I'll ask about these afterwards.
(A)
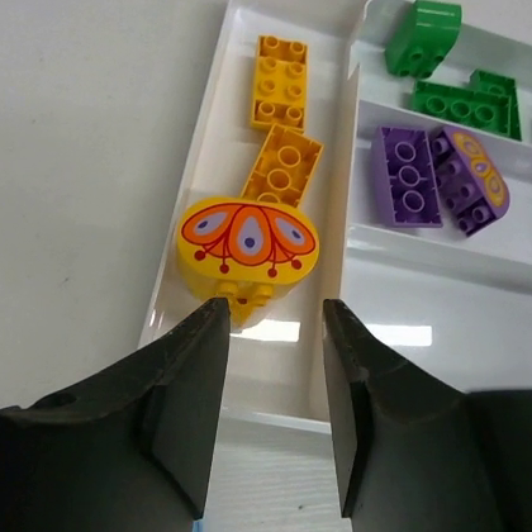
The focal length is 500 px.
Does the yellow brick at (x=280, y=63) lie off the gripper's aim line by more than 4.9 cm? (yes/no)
no
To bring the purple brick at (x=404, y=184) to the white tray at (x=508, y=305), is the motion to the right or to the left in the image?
right
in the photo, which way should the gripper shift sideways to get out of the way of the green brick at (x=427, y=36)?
left
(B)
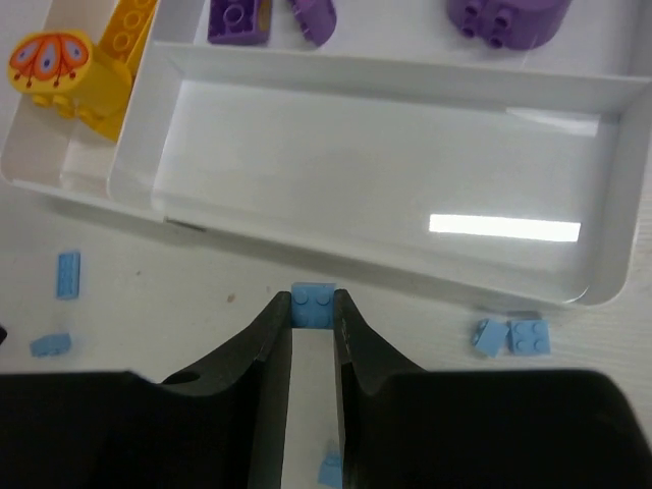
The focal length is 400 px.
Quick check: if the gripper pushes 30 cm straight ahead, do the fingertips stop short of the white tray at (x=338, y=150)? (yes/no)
no
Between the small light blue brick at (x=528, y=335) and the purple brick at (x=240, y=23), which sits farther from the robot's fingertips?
purple brick
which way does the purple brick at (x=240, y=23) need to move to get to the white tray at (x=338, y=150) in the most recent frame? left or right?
right
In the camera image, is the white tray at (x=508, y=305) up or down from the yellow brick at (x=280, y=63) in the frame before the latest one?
down
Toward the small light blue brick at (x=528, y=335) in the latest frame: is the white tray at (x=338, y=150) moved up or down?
down
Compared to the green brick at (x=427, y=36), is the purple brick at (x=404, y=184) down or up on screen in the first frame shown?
down
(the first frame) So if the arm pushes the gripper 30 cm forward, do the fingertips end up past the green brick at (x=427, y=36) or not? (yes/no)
yes
